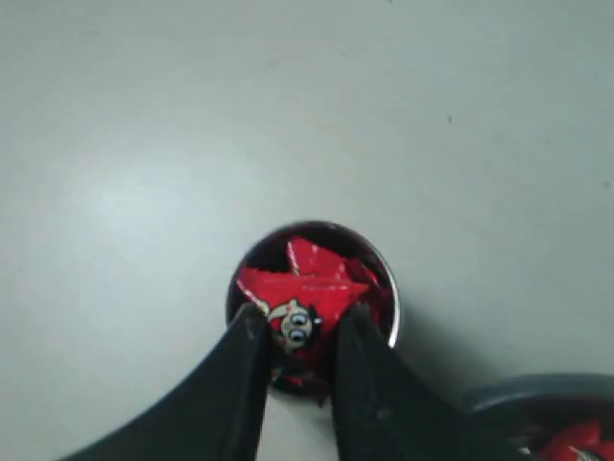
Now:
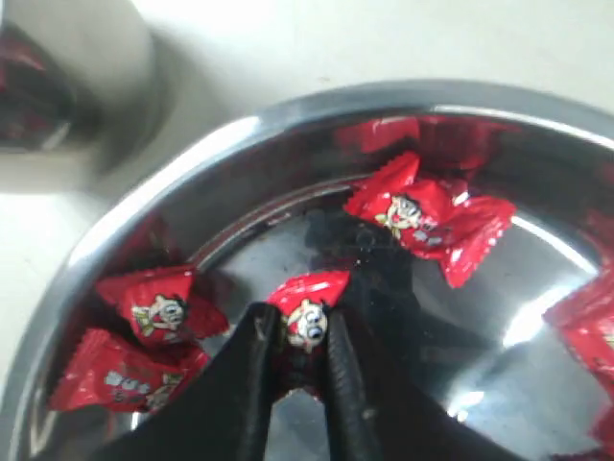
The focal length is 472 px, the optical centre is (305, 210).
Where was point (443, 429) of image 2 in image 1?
on the gripper
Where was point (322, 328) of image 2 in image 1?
moved
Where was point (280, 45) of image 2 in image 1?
[476, 316]
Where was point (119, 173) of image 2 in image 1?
hidden
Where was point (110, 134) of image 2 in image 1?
hidden
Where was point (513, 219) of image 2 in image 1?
out of view
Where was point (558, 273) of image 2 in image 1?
out of view
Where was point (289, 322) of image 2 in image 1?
moved
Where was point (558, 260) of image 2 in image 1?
out of view
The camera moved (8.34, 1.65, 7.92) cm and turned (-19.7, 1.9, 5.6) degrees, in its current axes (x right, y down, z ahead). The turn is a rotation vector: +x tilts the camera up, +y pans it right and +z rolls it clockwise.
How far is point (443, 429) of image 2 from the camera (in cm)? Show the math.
Match in image 1: it moves with the camera, so can't triangulate
Depth ≈ 6.7 cm
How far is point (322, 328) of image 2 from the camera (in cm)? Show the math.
Match in image 1: it moved, so can't triangulate
Depth ≈ 10.6 cm
